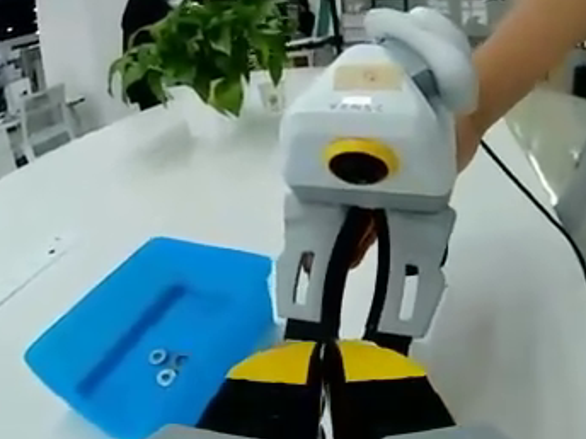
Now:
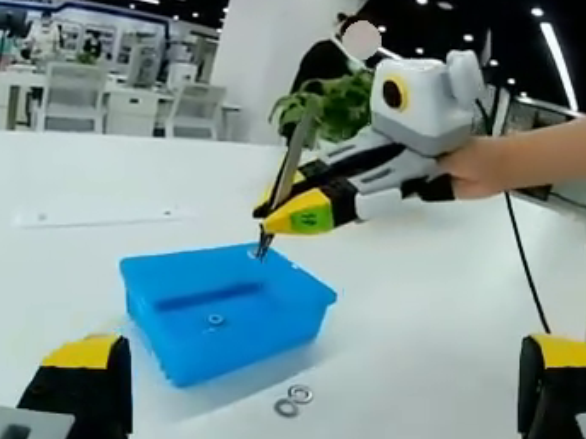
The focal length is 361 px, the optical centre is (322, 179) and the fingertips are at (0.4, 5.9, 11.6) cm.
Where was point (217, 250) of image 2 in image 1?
[118, 271]
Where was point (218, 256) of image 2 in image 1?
[122, 276]
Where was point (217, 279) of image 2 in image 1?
[134, 307]
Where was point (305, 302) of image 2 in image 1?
[244, 282]
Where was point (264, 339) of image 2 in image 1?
[228, 348]
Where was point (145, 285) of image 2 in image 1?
[66, 365]
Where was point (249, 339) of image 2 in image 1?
[212, 359]
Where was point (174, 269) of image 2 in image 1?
[86, 323]
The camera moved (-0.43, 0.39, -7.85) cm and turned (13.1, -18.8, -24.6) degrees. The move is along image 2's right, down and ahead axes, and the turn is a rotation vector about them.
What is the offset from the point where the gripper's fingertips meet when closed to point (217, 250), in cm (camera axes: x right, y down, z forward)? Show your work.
Same point in image 1: (118, 271)
Lens distortion: too large to triangulate
Depth ~ 34.7 cm
Right of the camera ~ -10.6 cm
Down from the camera ~ 7.2 cm
Offset = (right, down, depth) - fingertips = (-10.6, 7.2, 34.7) - (0.4, 5.9, 11.6) = (-11.0, 1.3, 23.1) cm
Is that point where the fingertips would close? no
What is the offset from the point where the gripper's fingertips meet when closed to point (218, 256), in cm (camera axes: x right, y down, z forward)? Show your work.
Same point in image 1: (122, 276)
Lens distortion: too large to triangulate
Depth ~ 35.0 cm
Right of the camera ~ -10.6 cm
Down from the camera ~ 7.8 cm
Offset = (right, down, depth) - fingertips = (-10.6, 7.8, 35.0) - (0.4, 5.9, 11.6) = (-11.0, 1.9, 23.4) cm
Is that point where the fingertips would close? no
